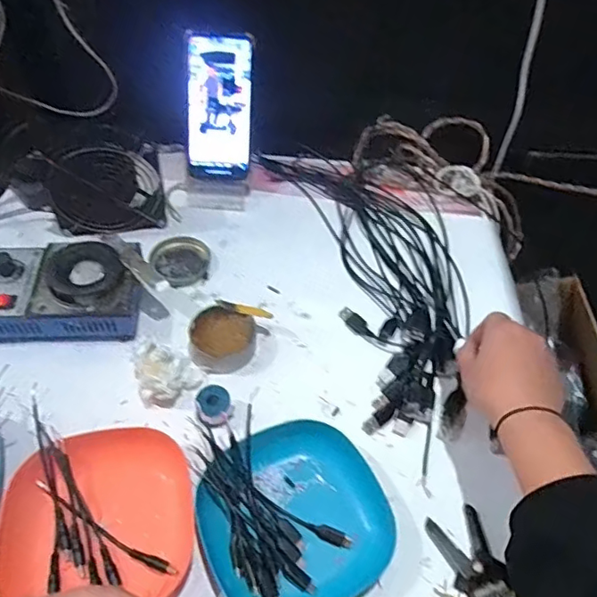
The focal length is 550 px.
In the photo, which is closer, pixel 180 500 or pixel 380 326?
pixel 180 500

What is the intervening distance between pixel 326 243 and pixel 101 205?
257 millimetres

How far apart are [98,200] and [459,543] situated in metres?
0.490

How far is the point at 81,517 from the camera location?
1.398ft

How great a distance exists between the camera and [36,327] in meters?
0.511

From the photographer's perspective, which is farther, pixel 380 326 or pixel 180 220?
pixel 180 220

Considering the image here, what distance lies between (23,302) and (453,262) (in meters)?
0.450

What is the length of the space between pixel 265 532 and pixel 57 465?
175 millimetres

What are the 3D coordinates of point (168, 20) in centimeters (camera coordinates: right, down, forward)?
(-15.2, -32.6, 63.9)

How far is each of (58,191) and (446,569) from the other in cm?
51.9

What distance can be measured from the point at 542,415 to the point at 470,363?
8.7 centimetres

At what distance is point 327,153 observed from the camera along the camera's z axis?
735 mm

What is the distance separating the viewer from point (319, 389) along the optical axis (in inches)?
20.44

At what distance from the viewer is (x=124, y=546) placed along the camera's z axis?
415 millimetres

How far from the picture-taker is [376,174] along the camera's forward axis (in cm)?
70.8

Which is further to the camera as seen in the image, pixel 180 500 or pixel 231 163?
pixel 231 163

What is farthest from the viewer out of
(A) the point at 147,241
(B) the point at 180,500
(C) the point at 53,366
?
(A) the point at 147,241

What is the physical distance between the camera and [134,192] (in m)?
0.614

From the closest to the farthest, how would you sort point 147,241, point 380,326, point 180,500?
point 180,500 → point 380,326 → point 147,241

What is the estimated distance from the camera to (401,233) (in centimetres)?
64.8

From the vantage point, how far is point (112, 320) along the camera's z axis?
52.0 centimetres

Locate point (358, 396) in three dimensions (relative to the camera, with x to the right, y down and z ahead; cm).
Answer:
(5.6, 9.2, 51.2)

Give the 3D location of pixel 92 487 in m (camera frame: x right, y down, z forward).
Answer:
(-0.166, 0.152, 0.438)
